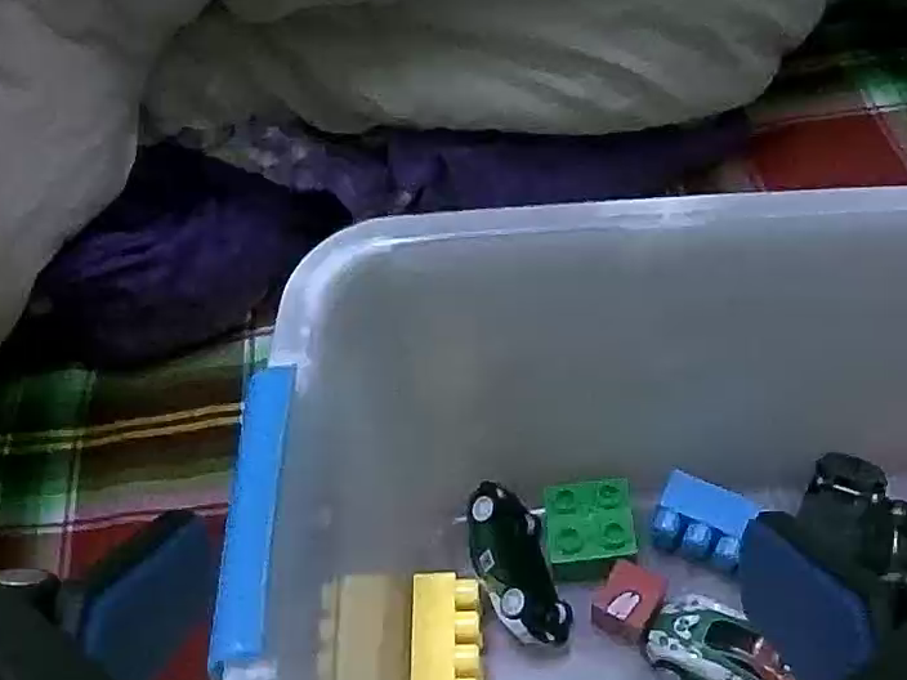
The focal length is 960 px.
Operator: the green brick at (589, 526) how wide
Use cm.
Robot: 3.4 centimetres
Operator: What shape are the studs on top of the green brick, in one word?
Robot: Round
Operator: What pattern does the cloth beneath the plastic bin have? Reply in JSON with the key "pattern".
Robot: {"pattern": "plaid"}
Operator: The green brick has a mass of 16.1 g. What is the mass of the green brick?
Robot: 16.1 g
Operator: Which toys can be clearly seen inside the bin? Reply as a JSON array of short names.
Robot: ["yellow brick", "green brick", "blue brick", "red block", "overturned toy car", "white and green toy car"]
